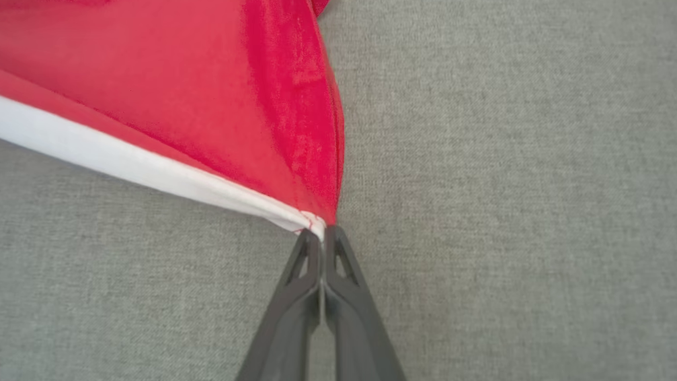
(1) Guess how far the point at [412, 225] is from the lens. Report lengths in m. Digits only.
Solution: 0.117
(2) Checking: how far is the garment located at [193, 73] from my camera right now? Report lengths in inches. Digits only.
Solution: 5.4
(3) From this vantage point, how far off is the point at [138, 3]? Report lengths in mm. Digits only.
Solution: 154
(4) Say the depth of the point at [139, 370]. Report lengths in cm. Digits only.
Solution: 10.8
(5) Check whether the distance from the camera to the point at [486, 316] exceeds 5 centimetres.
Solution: yes
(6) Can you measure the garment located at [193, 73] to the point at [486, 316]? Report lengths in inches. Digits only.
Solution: 5.7
